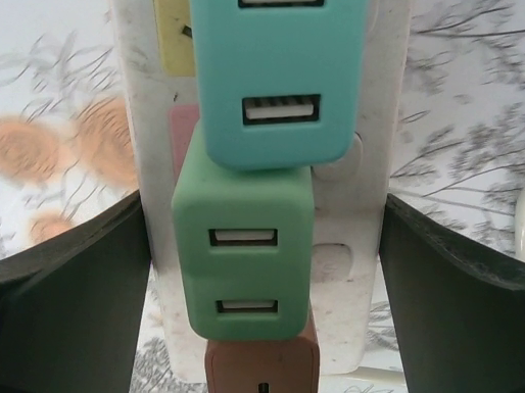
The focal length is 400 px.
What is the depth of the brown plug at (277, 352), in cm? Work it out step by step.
Physical span ≈ 3.0 cm
Endpoints: (205, 352), (319, 352)
Apparent span = 319 - 205 = 114 px
Distance from the camera = focal length · physical span / apparent span = 400 · 3.0 / 114 = 10.5 cm
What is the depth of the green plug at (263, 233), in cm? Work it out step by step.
Physical span ≈ 3.0 cm
Endpoints: (176, 233), (312, 233)
Apparent span = 312 - 176 = 136 px
Distance from the camera = focal length · physical span / apparent span = 400 · 3.0 / 136 = 8.8 cm
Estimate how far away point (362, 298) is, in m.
0.142
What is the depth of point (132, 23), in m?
0.099
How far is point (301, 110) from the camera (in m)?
0.080
